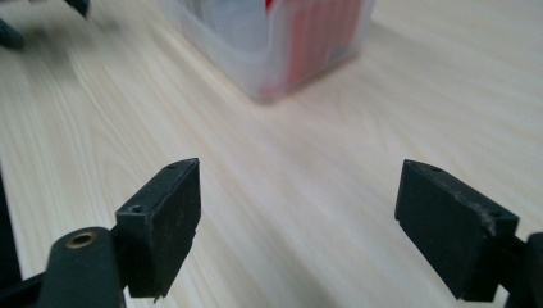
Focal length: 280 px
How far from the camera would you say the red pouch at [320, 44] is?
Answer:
The range from the camera to the red pouch at [320, 44] is 0.224 m.
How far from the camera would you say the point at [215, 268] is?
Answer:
The range from the camera to the point at [215, 268] is 0.162 m.
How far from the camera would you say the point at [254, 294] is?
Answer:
The range from the camera to the point at [254, 294] is 0.153 m.
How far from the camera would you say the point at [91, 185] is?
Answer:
The range from the camera to the point at [91, 185] is 0.203 m.
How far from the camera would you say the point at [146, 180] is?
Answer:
The range from the camera to the point at [146, 180] is 0.202 m.
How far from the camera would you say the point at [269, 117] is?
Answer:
The range from the camera to the point at [269, 117] is 0.233 m.
